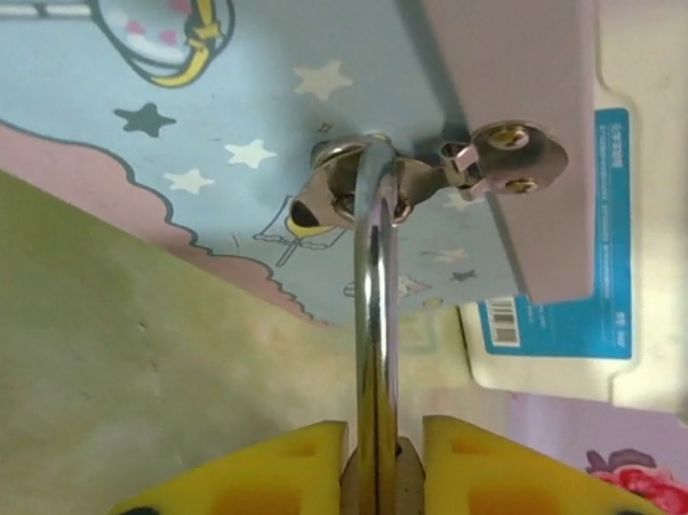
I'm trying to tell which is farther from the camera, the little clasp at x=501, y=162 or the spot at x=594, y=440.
the spot at x=594, y=440
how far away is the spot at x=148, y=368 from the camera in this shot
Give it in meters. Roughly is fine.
about 0.13 meters
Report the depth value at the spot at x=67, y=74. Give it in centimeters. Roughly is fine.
about 7 centimeters
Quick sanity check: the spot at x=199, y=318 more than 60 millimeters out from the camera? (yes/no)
yes
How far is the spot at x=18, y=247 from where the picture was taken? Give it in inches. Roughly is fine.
about 4 inches
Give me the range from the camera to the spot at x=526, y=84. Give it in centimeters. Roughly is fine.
about 7 centimeters
